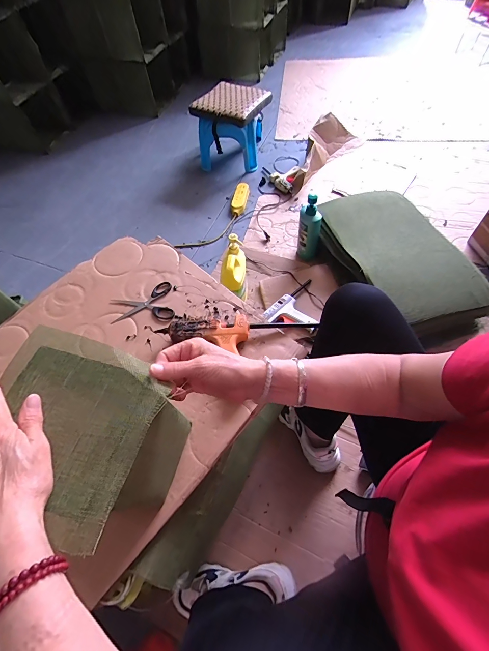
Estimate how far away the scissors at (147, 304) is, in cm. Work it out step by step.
Edges: (111, 321), (173, 317)
Physical size across the view ≈ 13.9 cm
Size in pixels = sqrt((173 - 111)^2 + (321 - 317)^2) = 62 px
Focal length ≈ 300 px
Depth = focal length * physical size / size in pixels = 300 * 13.9 / 62 = 67.3 cm
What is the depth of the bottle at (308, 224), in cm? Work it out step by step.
Edges: (311, 194), (306, 262)
Physical size across the view ≈ 24.2 cm
Size in pixels = sqrt((311 - 306)^2 + (262 - 194)^2) = 68 px
Depth = focal length * physical size / size in pixels = 300 * 24.2 / 68 = 106.8 cm
